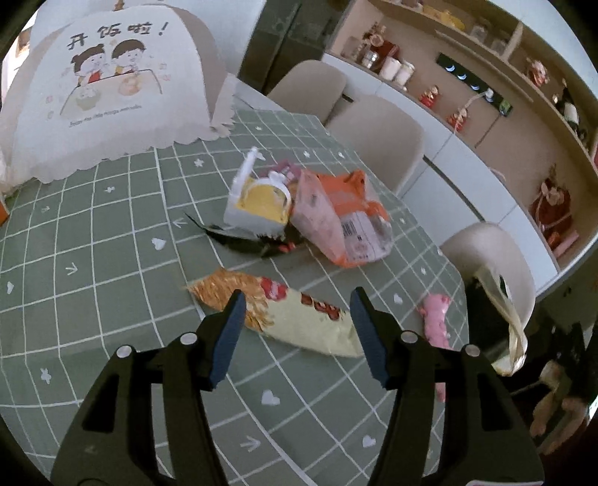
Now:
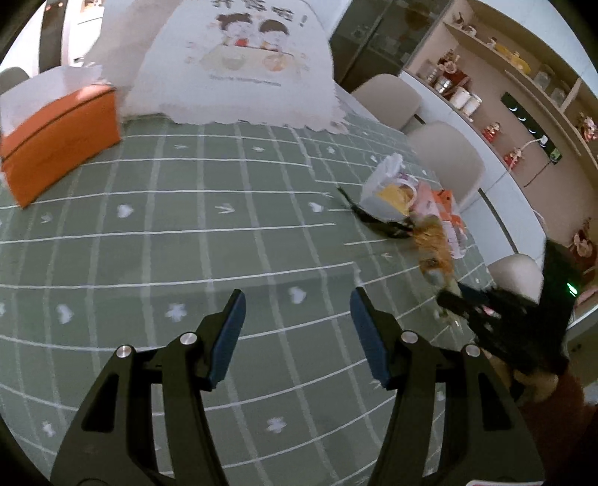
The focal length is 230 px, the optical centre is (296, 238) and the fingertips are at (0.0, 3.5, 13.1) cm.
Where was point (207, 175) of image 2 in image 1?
[60, 236]
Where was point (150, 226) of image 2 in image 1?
[23, 299]
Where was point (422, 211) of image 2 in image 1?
[304, 211]
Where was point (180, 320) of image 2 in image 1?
[49, 383]
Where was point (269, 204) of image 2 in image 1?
[110, 253]
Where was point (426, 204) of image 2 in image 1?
[309, 201]
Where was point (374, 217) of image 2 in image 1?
[234, 237]
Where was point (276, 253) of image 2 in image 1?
[109, 310]
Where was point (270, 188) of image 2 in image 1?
[112, 234]
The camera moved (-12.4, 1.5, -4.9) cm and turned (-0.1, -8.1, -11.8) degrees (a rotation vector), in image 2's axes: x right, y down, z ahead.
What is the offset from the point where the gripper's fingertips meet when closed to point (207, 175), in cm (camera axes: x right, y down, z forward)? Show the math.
In image 1: (60, 236)
Lens distortion: too large to triangulate
Depth ≈ 22.1 cm
Right of the camera ≈ -9.3 cm
Down from the camera ≈ -6.5 cm
Offset = (right, down, depth) − fingertips = (-9.3, -6.5, 22.1) − (0.0, 3.5, 13.1) = (-9.3, -10.0, 9.0) cm
Would closing now pinch that exact spot? no
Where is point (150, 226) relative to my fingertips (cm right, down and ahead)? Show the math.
In image 1: (23, 299)
Lens distortion: too large to triangulate
Depth ≈ 16.8 cm
Right of the camera ≈ -12.5 cm
Down from the camera ≈ -1.0 cm
Offset = (right, down, depth) − fingertips = (-12.5, -1.0, 16.8) − (0.0, 3.5, 13.1) = (-12.5, -4.5, 3.7) cm
Would closing now pinch that exact spot? no
